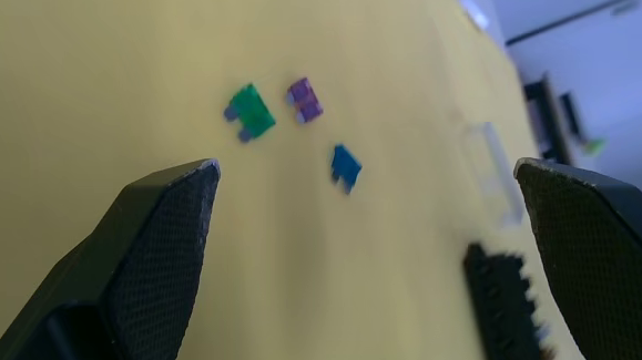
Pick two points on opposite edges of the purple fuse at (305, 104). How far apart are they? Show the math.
Physical span ~ 1.9 cm
Endpoints: (294, 83), (313, 120)
Span in the image = sqrt((313 - 294)**2 + (120 - 83)**2) = 42 px
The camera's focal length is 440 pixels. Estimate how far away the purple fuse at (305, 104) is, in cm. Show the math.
Distance = focal length * physical span / span in the image = 440 * 1.9 / 42 = 19.9 cm
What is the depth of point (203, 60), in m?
0.167
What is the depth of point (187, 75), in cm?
15.8
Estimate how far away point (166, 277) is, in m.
0.071
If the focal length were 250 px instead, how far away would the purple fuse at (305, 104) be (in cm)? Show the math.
Distance = focal length * physical span / span in the image = 250 * 1.9 / 42 = 11.3 cm
